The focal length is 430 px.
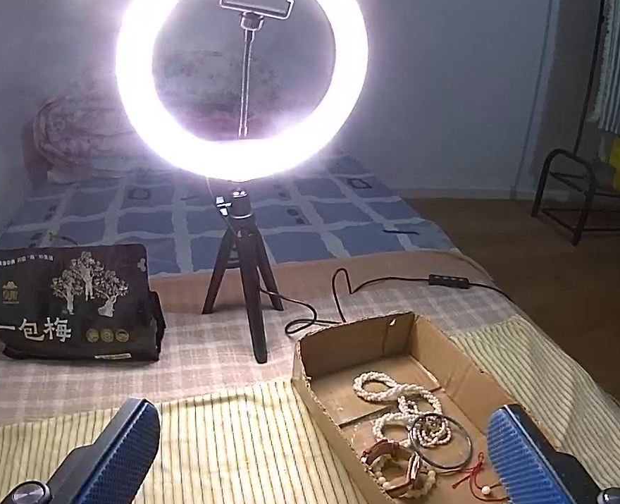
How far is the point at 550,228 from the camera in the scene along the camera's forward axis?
190.2 centimetres

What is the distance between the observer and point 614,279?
149.2cm

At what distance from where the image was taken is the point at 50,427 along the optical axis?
382 mm

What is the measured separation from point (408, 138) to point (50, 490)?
1994 mm

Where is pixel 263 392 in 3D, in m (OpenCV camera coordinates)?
(-0.052, 0.155, 0.460)

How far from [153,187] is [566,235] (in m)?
1.81

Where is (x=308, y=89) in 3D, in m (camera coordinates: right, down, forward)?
(-0.002, -0.175, 0.448)

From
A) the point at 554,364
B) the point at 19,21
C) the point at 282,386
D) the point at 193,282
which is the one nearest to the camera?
the point at 282,386

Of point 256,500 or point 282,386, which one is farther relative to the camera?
point 282,386

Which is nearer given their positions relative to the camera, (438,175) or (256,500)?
(256,500)

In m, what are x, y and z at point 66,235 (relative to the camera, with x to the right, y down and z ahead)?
(-0.515, -0.043, 0.820)

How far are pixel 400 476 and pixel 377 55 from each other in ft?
5.57

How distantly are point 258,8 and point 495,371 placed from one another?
50.3 cm

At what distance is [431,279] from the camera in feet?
2.32

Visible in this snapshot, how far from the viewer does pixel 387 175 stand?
1.98 m

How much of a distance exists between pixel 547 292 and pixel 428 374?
3.687ft

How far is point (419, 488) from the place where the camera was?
0.35 m

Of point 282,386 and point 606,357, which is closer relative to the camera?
point 282,386

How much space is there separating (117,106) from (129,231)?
17.40 inches

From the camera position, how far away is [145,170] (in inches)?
46.11

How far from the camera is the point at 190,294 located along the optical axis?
2.087 ft

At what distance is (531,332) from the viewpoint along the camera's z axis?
579 mm

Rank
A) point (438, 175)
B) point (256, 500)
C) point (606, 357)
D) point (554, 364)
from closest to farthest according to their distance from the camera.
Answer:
point (256, 500), point (554, 364), point (606, 357), point (438, 175)
